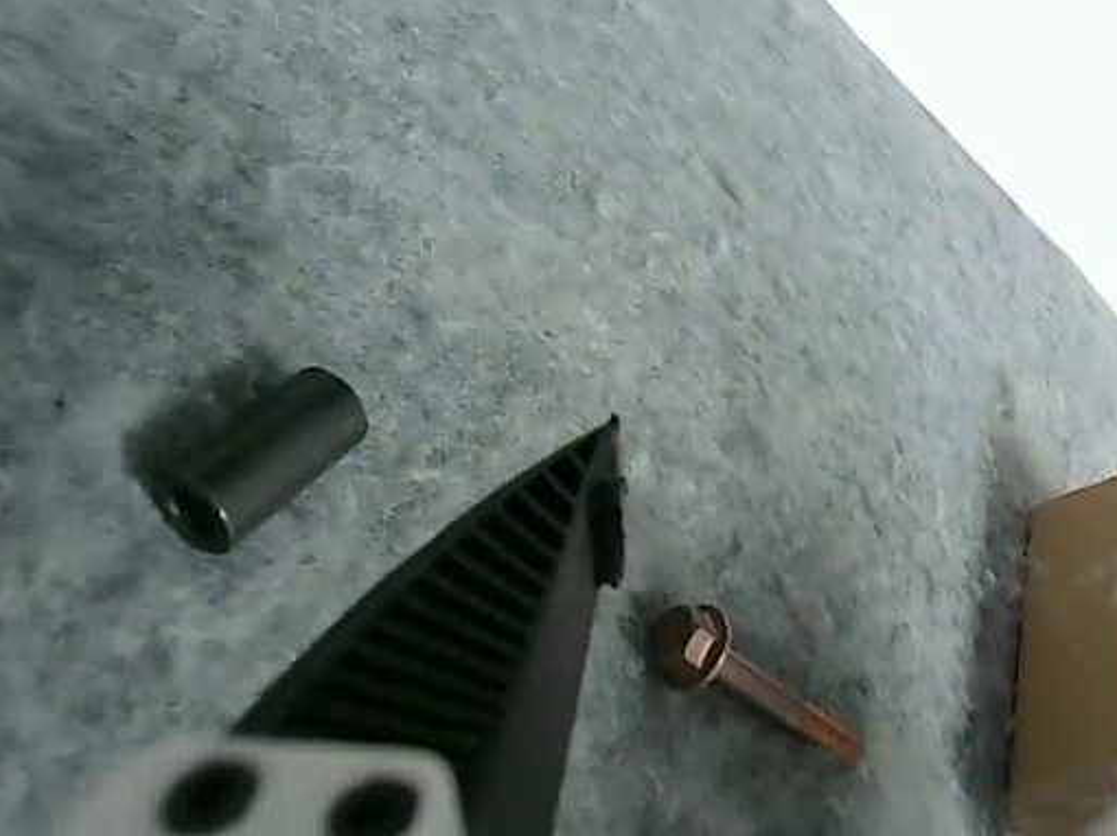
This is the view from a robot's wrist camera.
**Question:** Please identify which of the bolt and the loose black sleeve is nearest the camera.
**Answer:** The loose black sleeve.

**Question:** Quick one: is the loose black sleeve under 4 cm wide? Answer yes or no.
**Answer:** Yes.

